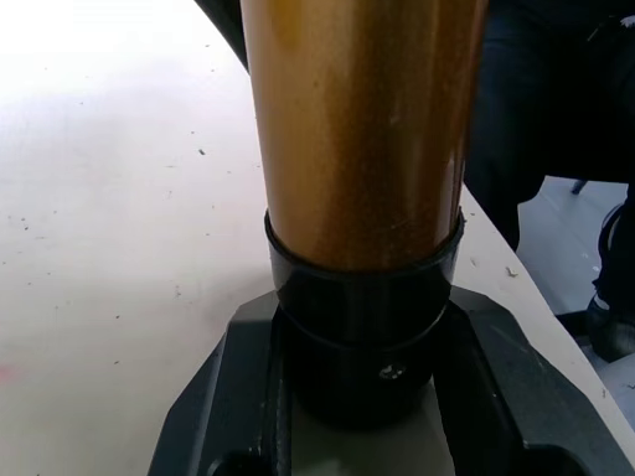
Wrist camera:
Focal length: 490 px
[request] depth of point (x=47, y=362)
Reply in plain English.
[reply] The camera is 9.8 centimetres from point (x=47, y=362).
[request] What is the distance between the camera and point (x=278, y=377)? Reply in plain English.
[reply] The depth is 6.8 centimetres.
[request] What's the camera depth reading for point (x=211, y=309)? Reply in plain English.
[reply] Estimated at 10.9 centimetres.
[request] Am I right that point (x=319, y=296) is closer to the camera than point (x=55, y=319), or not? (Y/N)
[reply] Y.
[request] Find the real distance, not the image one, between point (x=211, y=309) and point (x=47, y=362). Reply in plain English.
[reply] I'd say 3.5 centimetres.
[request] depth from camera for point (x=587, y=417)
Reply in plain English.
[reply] About 6.0 centimetres.
